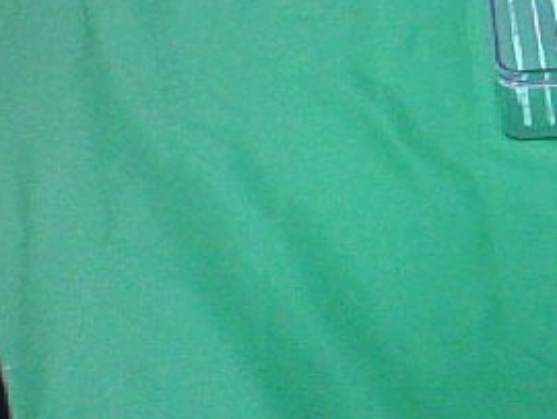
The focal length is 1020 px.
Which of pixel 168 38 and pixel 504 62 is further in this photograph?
pixel 168 38

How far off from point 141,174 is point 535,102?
0.178 metres

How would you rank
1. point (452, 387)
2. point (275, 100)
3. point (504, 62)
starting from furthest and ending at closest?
point (275, 100)
point (504, 62)
point (452, 387)

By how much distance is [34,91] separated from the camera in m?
0.502

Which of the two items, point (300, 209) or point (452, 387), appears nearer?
point (452, 387)

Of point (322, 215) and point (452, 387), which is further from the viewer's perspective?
point (322, 215)

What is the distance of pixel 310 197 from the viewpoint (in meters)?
0.444

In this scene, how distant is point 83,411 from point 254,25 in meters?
0.208

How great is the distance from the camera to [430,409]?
38.1 centimetres

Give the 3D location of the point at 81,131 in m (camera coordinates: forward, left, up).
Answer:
(0.483, 0.089, 0.036)

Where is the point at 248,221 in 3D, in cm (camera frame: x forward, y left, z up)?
(44.1, 1.2, -0.5)

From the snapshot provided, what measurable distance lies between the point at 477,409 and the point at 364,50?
0.193 metres

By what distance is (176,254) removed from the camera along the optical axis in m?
0.437

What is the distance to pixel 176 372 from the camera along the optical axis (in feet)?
1.328

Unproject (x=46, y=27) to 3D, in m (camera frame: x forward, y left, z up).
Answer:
(0.527, 0.115, 0.091)

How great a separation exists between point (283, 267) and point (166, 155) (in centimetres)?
8.3

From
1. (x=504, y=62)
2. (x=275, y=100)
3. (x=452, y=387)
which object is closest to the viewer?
(x=452, y=387)

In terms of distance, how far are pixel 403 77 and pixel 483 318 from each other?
0.442ft

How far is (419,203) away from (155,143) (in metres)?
0.125

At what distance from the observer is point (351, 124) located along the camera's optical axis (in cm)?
46.6

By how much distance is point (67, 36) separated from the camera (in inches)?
20.56

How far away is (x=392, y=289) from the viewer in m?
0.411

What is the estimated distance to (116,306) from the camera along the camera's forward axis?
0.426 m
